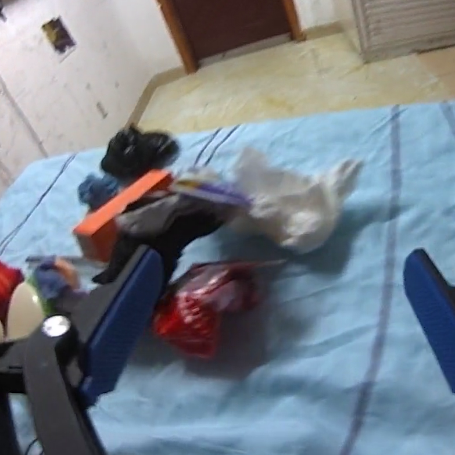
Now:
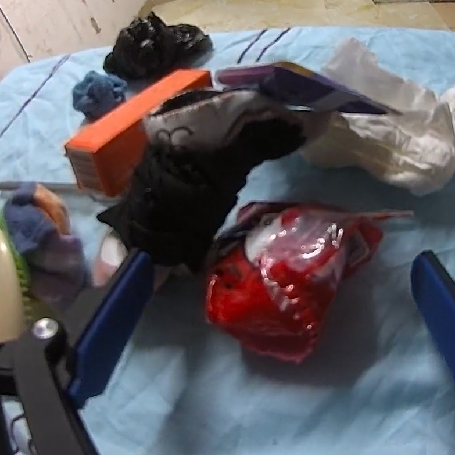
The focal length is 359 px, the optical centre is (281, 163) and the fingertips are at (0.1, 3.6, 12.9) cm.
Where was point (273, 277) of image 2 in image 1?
[185, 305]
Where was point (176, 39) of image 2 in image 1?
[151, 144]
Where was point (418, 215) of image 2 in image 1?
[307, 265]
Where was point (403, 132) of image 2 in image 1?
[288, 210]
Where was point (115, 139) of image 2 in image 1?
[105, 226]
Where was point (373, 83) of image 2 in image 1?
[267, 178]
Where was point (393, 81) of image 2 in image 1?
[279, 174]
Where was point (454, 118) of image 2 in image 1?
[330, 192]
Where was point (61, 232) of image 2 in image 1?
[73, 287]
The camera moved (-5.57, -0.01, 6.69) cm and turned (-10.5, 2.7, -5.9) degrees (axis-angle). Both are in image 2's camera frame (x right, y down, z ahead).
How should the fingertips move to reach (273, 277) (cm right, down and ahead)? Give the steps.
Match in image 1: (185, 305)
Lens distortion: too large to triangulate
Depth by eye ≈ 9.8 cm
Right of the camera = (x - centre x) × depth / focal length = (273 - 281) × 9.8 / 359 = -0.2 cm
Down from the camera = (y - centre y) × depth / focal length = (277 - 163) × 9.8 / 359 = 3.1 cm
Offset = (right, down, depth) - fingertips = (-0.2, 3.1, 9.8) - (0.1, 3.6, 12.9) = (-0.3, -0.5, -3.1) cm
Between the fingers? maybe
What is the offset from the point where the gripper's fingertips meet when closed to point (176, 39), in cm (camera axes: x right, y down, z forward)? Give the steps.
Match in image 1: (151, 144)
Lens distortion: large, but it mostly cancels out here
With the camera's turn undone = (151, 144) rotated by (10.5, -2.7, 5.9) degrees = (133, 61)
Shift in x = 133 - 176 = -43 px
Pixels from centre = 133 - 281 = -148 px
Depth = (focal length × move right - pixels from centre × move ahead) / shift = (359 × (-5.57) - (-148) × 6.69) / (-43) = (-1999.63 - (-990.12)) / (-43) = -1009.51 / (-43) = 23.5 cm
Right of the camera ≈ -7.4 cm
Down from the camera ≈ -8.8 cm
Offset = (right, down, depth) - fingertips = (-7.4, -8.8, 23.5) - (0.1, 3.6, 12.9) = (-7.5, -12.4, 10.6) cm
Between the fingers? no
